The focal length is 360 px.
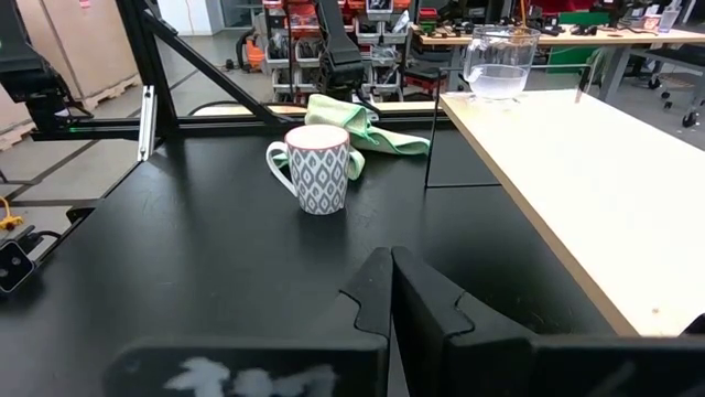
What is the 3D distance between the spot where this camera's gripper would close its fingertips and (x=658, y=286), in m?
0.175

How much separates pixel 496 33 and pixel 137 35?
0.614 metres

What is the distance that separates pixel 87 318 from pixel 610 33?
313.0 cm

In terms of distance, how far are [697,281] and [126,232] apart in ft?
1.843

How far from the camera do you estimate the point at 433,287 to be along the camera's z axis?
75 millimetres

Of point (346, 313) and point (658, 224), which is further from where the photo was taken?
point (658, 224)

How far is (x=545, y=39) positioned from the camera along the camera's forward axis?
227.7 cm

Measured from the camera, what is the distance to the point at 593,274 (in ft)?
0.649

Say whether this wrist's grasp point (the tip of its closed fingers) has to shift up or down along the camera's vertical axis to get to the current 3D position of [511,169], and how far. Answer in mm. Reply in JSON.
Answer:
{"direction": "up", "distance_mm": 46}

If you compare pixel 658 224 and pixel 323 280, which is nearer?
pixel 658 224

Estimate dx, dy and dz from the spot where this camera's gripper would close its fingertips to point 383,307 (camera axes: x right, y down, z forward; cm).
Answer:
(-0.5, 0.1, -4.2)

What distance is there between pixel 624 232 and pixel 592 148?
141 mm

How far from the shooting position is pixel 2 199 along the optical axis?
6.971ft

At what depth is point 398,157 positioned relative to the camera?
65.2cm

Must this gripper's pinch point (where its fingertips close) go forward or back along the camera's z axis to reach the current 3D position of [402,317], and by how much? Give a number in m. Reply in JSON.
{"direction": "back", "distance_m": 0.025}

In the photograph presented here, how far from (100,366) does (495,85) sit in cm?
49.1

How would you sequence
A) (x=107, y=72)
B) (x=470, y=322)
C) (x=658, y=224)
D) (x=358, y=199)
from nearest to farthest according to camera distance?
(x=470, y=322)
(x=658, y=224)
(x=358, y=199)
(x=107, y=72)

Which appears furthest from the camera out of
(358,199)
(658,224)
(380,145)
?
(380,145)

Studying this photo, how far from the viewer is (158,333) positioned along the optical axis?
1.104 ft

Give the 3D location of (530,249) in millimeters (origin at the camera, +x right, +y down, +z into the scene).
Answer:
(218, 59, 435)

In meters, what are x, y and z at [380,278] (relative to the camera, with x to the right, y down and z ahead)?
(0.006, 0.017, 0.080)

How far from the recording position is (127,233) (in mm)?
468

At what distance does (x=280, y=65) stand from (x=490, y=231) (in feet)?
7.092

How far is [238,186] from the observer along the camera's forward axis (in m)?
0.567

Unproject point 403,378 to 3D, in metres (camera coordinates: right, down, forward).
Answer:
(0.043, 0.149, 0.298)

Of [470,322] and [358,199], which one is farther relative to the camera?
[358,199]

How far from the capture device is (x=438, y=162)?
0.633m
